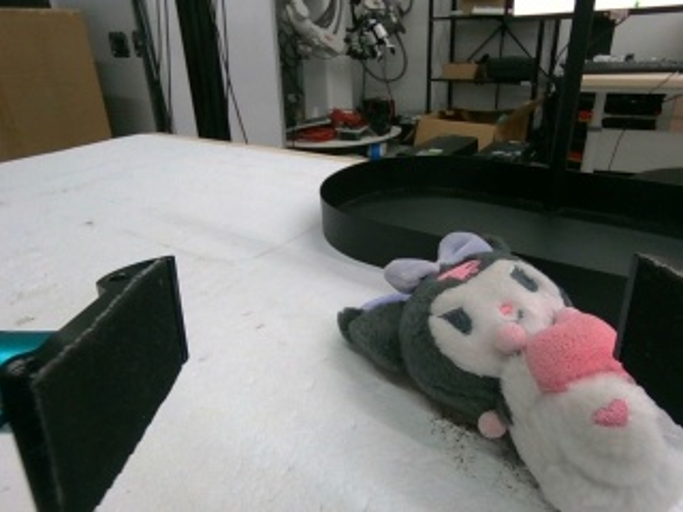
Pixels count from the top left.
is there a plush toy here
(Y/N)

Y.

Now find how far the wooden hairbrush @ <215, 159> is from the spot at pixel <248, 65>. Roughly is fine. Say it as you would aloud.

No wooden hairbrush in this image.

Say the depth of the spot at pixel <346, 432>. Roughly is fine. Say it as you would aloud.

One hundred sixty-six millimetres.

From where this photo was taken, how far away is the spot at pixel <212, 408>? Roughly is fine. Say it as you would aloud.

One hundred eighty millimetres.

